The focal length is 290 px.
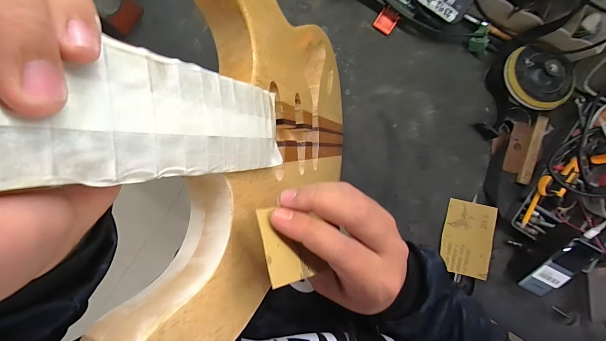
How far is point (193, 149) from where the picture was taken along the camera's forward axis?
143 mm

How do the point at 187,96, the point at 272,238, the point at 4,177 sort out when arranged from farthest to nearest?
the point at 272,238
the point at 187,96
the point at 4,177

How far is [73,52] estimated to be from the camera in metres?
0.085

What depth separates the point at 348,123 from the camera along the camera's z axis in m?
0.548

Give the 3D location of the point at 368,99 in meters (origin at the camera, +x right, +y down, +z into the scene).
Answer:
(0.126, -0.137, 0.552)

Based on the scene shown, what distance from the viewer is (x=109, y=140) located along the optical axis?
103mm

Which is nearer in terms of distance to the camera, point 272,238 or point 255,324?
point 272,238

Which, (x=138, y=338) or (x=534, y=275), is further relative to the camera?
(x=534, y=275)

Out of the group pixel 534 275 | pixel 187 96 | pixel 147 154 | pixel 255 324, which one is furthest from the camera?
pixel 534 275

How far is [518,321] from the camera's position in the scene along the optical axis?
0.556 m

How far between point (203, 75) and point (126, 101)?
5.2cm

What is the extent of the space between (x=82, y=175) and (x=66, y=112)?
0.067 ft

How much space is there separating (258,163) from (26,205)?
134 mm

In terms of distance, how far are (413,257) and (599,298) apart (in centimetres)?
55.3

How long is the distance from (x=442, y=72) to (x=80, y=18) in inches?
23.03

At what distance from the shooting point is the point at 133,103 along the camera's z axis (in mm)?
112

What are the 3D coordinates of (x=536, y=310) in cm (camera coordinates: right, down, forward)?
(44.4, 26.5, 54.6)

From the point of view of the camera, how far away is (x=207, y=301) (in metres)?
0.162

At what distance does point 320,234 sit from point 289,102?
162mm

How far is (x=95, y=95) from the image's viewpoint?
9.8 cm

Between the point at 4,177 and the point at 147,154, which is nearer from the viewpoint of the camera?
the point at 4,177

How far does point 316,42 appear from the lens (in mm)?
392

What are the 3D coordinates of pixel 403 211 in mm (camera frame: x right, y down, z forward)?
(192, 78, 546)
